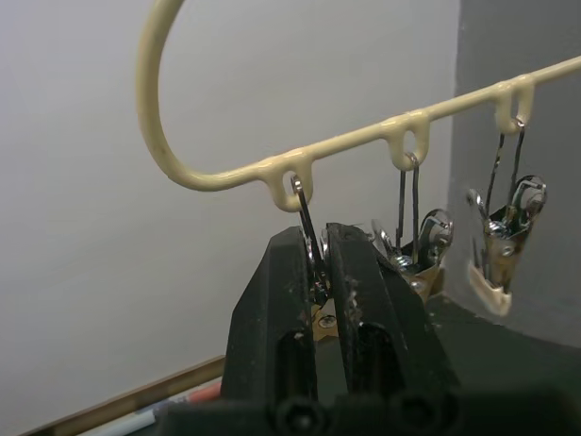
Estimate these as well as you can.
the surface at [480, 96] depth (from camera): 14.8 cm
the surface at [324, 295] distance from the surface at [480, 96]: 11.1 cm
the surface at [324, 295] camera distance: 9.2 cm
